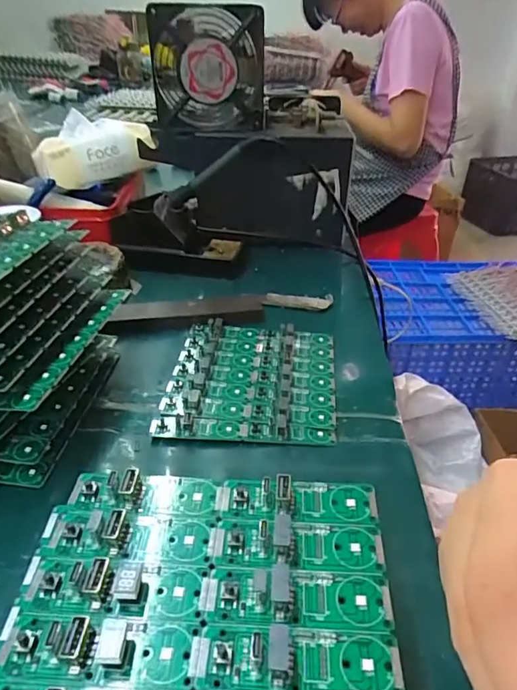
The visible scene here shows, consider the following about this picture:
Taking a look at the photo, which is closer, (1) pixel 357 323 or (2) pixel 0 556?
(2) pixel 0 556

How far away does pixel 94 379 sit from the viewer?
406 millimetres

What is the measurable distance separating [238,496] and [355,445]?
162mm

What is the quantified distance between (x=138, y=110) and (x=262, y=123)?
740 millimetres

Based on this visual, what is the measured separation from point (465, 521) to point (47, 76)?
74.32 inches

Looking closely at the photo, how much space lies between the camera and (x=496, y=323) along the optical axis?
107.4 centimetres

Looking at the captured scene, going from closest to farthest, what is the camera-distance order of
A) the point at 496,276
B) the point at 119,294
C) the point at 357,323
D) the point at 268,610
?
the point at 268,610 < the point at 119,294 < the point at 357,323 < the point at 496,276

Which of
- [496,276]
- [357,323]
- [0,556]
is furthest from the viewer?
[496,276]

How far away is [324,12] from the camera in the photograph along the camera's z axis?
1.196m

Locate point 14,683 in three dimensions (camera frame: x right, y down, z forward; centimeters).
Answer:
(-8.1, 11.2, 16.1)

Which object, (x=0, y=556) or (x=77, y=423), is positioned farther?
(x=77, y=423)

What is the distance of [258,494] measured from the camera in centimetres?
22.1

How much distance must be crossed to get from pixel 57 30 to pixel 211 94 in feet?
6.292

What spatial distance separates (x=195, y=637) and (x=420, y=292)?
1.166 metres

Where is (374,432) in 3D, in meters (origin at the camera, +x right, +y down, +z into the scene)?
(0.089, 0.067, 0.368)

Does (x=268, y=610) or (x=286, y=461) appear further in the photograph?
(x=286, y=461)

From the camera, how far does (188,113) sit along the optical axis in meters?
0.547

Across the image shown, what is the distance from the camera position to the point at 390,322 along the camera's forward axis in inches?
42.31

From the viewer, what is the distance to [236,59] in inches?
20.07

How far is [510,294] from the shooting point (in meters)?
1.156

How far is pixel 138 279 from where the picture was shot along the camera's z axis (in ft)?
1.805

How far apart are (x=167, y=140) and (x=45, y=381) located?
1.138 feet

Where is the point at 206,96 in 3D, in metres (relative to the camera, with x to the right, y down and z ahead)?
(-0.056, -0.268, 0.525)
